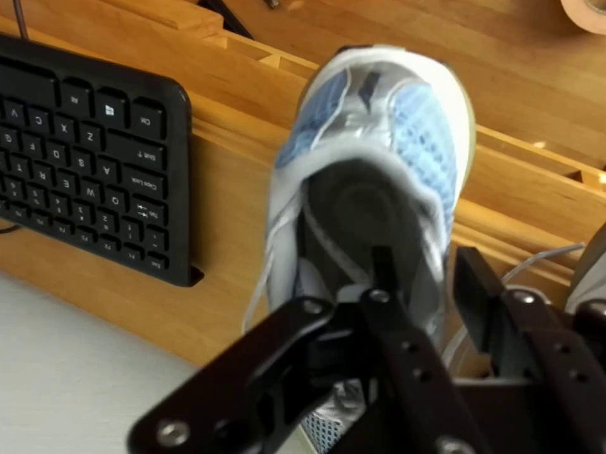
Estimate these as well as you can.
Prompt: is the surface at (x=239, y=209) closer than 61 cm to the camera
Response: yes

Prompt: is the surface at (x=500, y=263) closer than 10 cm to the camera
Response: no

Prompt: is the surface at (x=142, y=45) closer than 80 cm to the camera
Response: yes

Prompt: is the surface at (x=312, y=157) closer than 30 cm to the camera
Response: yes

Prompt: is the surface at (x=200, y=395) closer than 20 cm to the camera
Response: yes

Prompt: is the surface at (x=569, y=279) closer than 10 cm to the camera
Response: no

